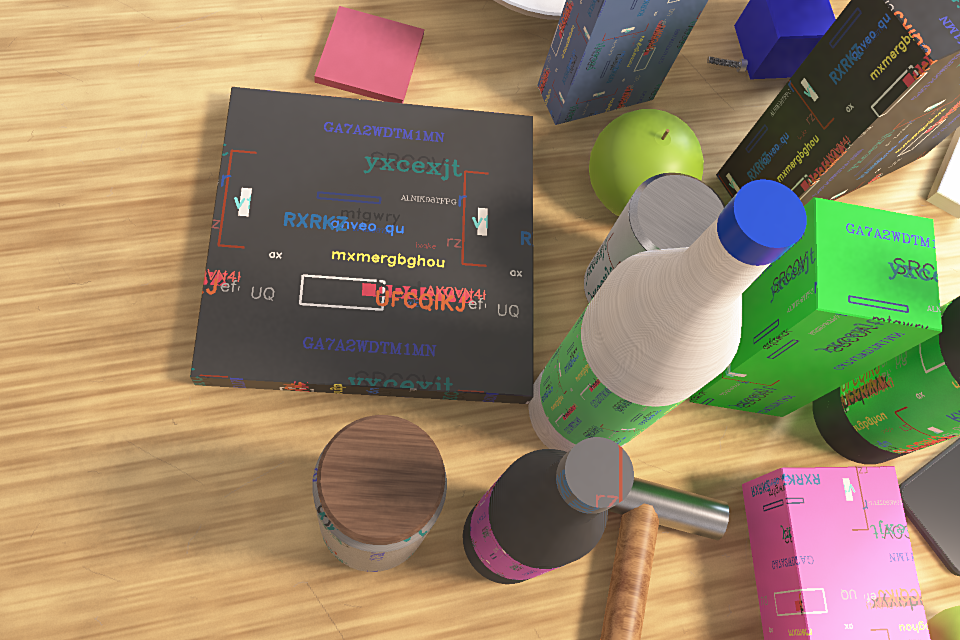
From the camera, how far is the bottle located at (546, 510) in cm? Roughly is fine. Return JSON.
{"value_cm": 41}
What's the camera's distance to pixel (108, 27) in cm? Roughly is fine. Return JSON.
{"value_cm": 68}
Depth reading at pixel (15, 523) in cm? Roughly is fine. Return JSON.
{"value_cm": 55}
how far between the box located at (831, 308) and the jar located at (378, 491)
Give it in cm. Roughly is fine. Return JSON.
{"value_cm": 26}
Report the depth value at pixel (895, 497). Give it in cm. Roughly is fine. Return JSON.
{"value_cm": 57}
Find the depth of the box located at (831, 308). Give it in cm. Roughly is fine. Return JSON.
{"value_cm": 46}
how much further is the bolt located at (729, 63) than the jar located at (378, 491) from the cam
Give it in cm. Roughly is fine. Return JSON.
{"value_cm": 30}
